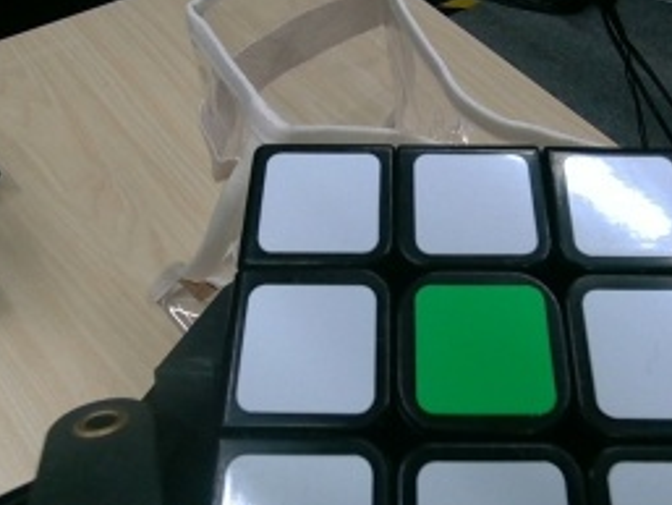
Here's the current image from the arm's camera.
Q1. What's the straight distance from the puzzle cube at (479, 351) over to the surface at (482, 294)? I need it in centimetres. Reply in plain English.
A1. The straight-line distance between the puzzle cube at (479, 351) and the surface at (482, 294) is 0.8 centimetres.

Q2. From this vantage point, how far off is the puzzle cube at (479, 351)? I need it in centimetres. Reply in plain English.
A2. The puzzle cube at (479, 351) appears at a camera distance of 6.7 centimetres.

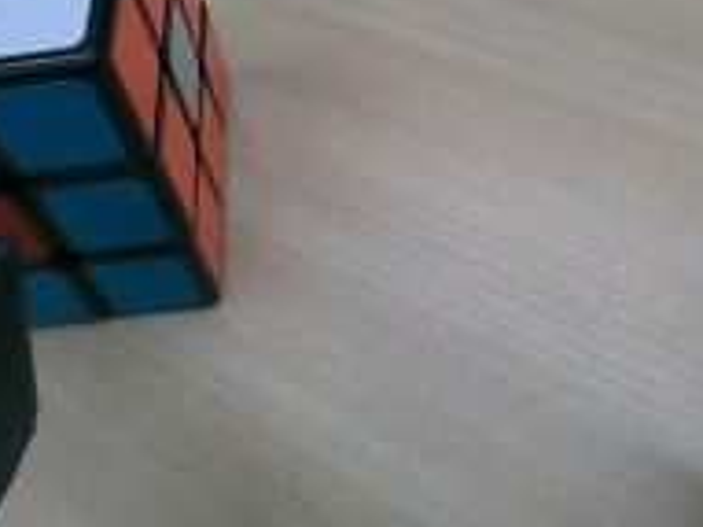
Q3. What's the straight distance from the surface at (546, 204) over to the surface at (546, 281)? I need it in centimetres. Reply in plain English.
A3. The straight-line distance between the surface at (546, 204) and the surface at (546, 281) is 1.5 centimetres.

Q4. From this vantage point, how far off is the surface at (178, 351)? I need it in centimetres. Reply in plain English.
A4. The surface at (178, 351) appears at a camera distance of 13.0 centimetres.

